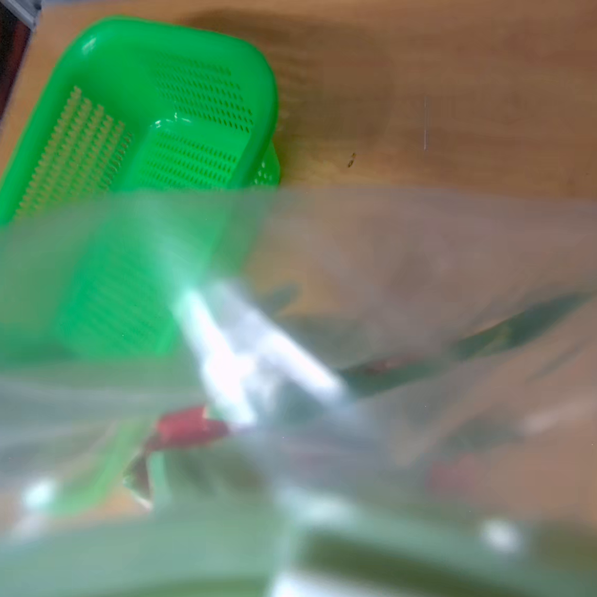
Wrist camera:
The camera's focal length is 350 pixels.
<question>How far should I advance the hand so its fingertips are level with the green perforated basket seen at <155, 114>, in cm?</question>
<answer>About 40.2 cm</answer>
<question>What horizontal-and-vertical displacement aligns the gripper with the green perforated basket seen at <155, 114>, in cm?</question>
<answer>Left: 17.0 cm; up: 9.7 cm</answer>
